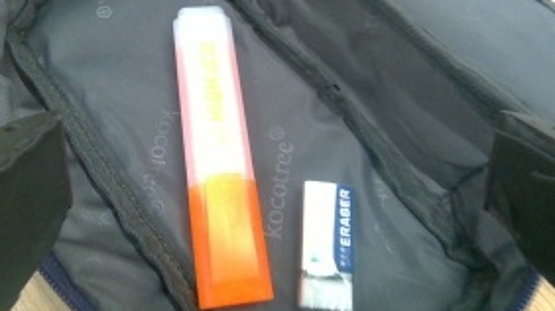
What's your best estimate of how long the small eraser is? 4.3 cm.
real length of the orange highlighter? 11.6 cm.
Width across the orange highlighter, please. 2.4 cm.
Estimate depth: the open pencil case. 16.0 cm.
